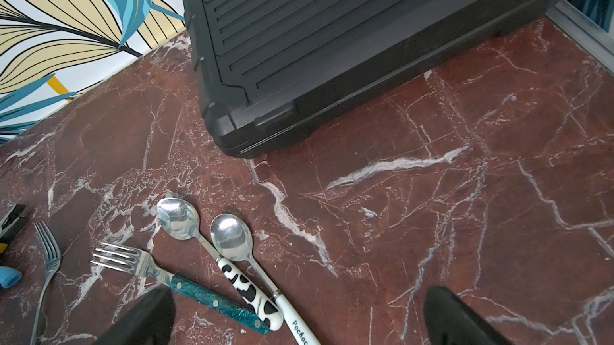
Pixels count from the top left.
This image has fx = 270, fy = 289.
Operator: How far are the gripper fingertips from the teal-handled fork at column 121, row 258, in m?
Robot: approx. 0.314 m
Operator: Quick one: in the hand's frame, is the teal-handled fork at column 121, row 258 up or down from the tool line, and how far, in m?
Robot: 0.164 m down
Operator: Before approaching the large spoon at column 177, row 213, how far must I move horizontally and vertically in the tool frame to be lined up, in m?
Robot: 0.129 m left / 0.098 m down
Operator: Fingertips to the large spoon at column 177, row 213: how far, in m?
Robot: approx. 0.229 m
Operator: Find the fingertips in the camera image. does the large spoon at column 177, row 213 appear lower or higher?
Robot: higher
